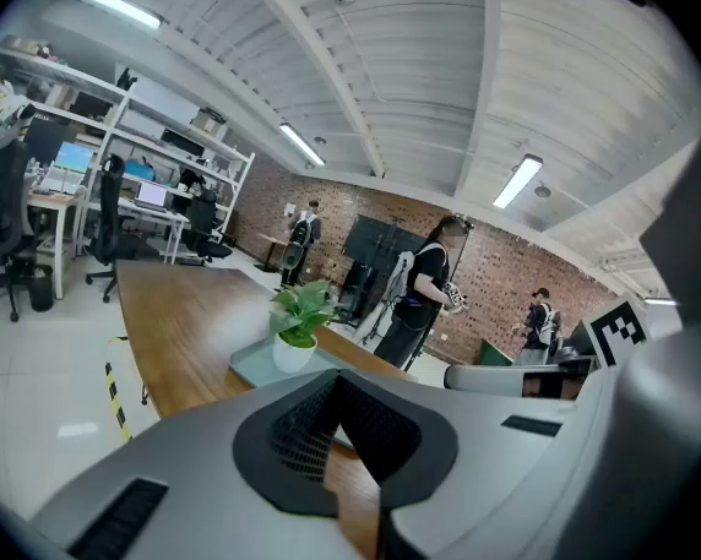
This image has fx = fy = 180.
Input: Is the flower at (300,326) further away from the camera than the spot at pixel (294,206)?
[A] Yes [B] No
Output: B
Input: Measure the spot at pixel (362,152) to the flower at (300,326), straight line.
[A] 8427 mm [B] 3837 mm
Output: B
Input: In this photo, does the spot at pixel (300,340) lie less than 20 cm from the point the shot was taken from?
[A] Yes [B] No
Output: B
